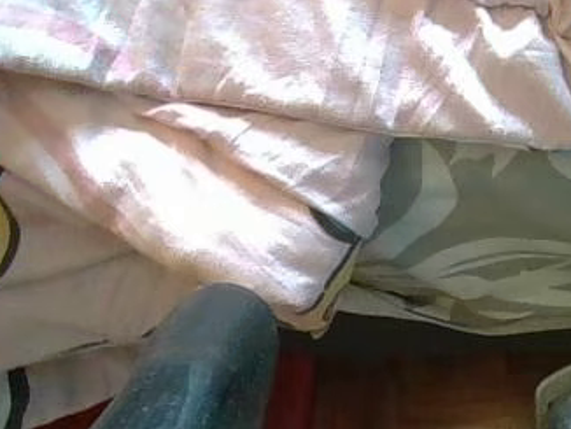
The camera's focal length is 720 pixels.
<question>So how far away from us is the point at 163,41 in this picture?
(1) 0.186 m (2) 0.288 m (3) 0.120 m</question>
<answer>2</answer>
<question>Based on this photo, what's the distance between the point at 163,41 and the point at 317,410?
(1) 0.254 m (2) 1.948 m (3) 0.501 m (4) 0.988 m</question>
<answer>3</answer>
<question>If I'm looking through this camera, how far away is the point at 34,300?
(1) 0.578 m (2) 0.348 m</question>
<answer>2</answer>
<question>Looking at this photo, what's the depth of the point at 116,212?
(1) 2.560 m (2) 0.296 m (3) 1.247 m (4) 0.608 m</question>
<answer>2</answer>
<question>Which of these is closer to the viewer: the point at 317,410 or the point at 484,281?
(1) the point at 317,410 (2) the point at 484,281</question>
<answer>2</answer>
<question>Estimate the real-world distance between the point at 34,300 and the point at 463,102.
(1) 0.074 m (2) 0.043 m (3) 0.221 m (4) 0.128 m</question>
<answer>3</answer>
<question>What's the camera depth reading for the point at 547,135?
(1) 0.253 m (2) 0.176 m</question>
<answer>1</answer>
